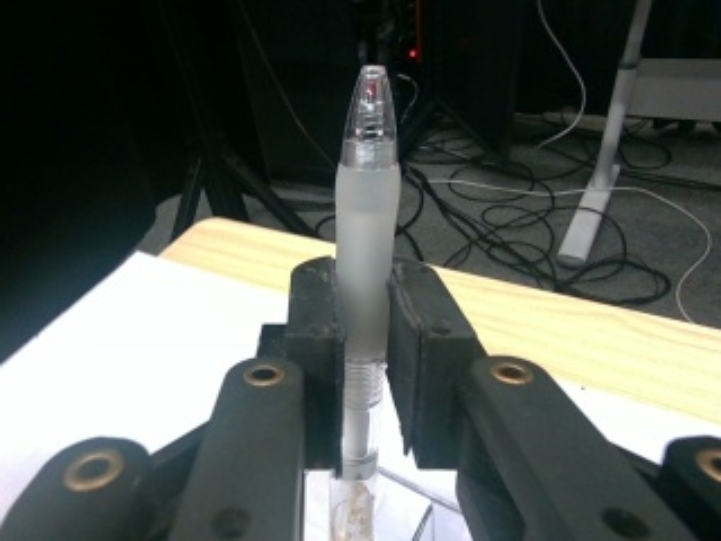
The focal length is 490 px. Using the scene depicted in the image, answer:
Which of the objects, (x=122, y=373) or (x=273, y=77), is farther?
(x=273, y=77)

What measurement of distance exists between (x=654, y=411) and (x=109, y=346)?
14.66 inches

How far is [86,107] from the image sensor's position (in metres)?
1.047

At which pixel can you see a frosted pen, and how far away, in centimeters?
[363, 204], 9.3 centimeters

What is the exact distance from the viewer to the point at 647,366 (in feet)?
1.099

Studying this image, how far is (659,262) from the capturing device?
1.288 meters

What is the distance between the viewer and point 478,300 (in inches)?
15.53

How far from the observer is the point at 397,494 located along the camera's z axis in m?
0.265

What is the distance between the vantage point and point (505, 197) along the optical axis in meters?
1.553

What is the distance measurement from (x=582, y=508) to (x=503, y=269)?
1.312 m

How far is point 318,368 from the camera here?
7.6 cm

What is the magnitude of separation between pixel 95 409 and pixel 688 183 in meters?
1.684

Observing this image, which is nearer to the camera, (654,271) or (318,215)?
(654,271)

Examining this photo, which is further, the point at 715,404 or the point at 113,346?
the point at 113,346

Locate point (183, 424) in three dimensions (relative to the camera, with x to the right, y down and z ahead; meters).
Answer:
(-0.116, 0.101, 0.312)

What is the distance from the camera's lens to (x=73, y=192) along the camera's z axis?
41.19 inches

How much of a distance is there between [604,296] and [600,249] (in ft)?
0.583

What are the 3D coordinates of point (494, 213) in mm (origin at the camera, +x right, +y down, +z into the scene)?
(395, -171, 1500)
